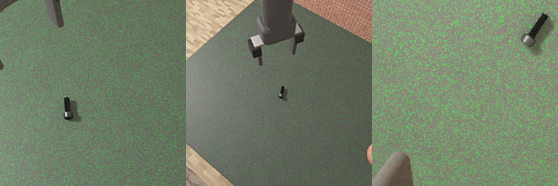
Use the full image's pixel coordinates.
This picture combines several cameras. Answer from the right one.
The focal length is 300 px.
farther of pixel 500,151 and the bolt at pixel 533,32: pixel 500,151
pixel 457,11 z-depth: 40.4 cm
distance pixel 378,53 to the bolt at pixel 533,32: 21.1 cm
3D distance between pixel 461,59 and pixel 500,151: 15.1 cm
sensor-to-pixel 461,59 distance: 42.2 cm
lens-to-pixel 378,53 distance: 43.8 cm
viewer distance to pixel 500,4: 39.2 cm
